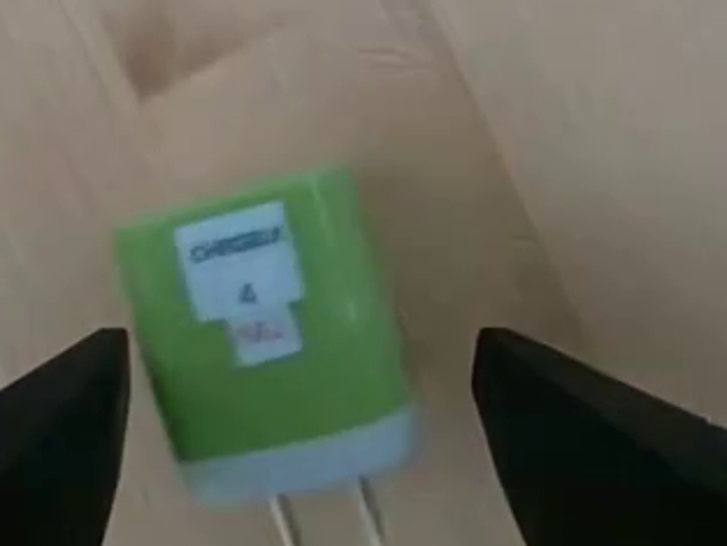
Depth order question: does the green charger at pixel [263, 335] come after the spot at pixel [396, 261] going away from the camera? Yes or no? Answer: No
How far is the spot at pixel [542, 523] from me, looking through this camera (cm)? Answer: 9.4 cm
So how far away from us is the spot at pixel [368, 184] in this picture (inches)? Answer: 4.6 in
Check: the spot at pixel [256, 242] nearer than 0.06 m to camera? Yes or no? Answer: No
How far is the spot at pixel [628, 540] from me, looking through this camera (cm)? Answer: 7.9 cm
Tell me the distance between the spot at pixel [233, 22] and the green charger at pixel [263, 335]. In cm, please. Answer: 5.1 cm
